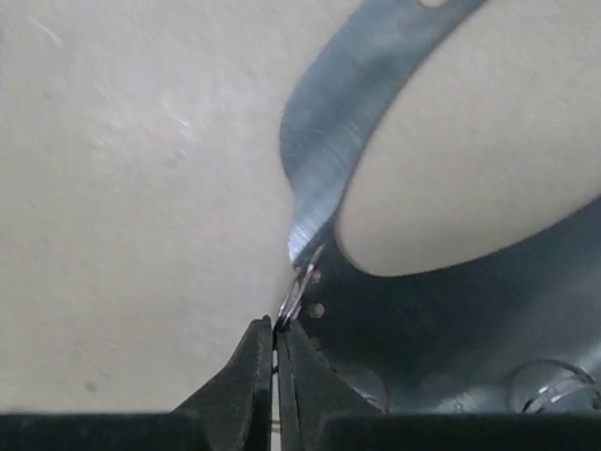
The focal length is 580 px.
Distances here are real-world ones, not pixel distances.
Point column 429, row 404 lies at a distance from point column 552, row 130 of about 76 mm.
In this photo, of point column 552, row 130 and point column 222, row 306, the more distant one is point column 222, row 306.
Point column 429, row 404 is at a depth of 155 mm.
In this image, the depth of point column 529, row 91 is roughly 135 mm.
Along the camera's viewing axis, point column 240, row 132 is 150 mm out.
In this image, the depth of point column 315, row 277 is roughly 154 mm.
